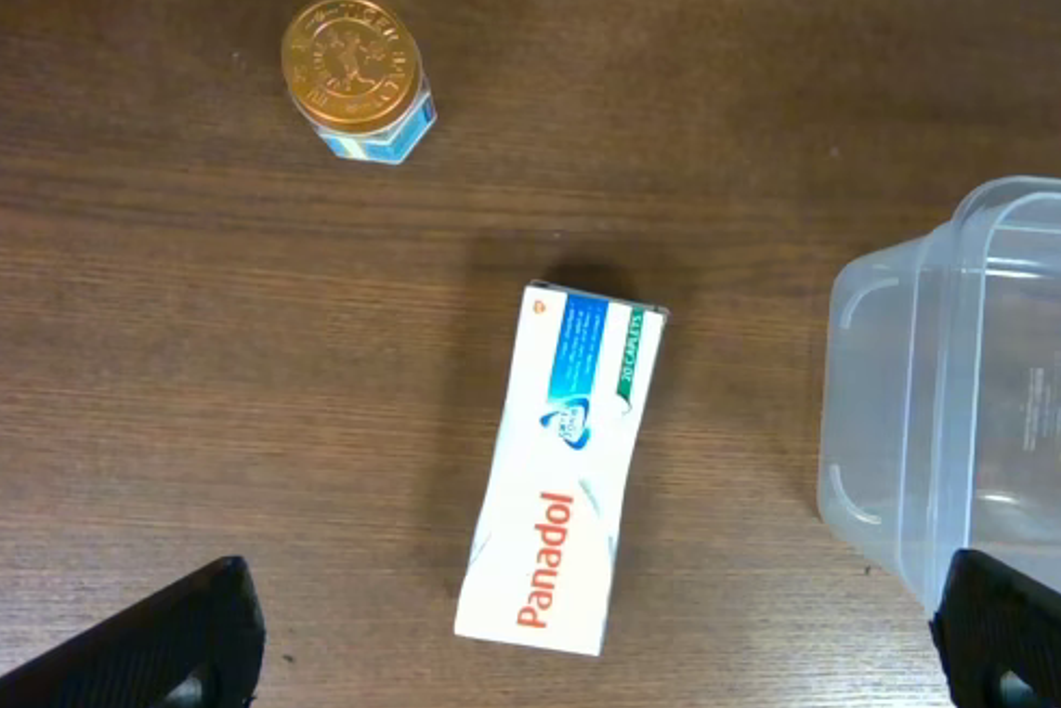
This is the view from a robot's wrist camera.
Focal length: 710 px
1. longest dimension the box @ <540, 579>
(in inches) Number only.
4.7
